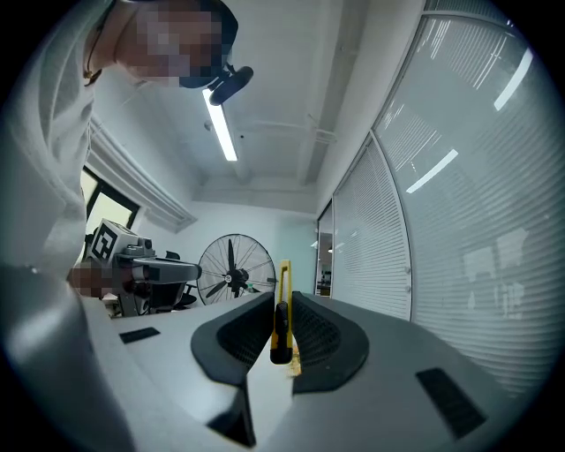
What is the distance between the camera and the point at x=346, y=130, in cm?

The point at x=346, y=130 sits about 152.2 cm away.

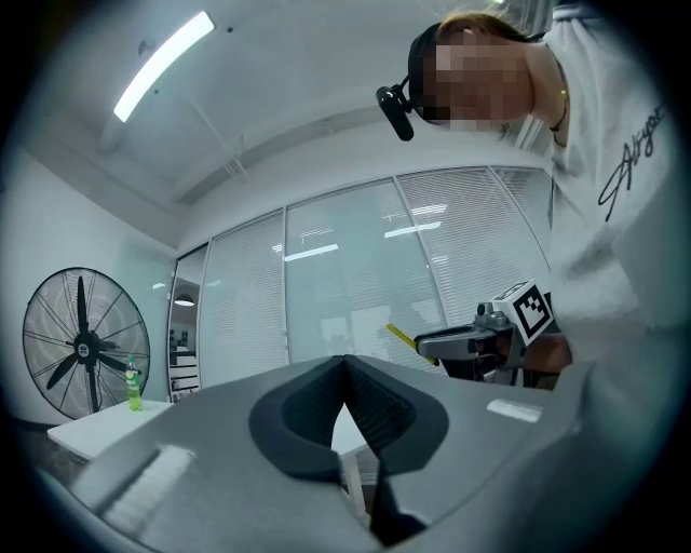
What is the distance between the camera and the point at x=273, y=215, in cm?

The point at x=273, y=215 sits about 157.7 cm away.

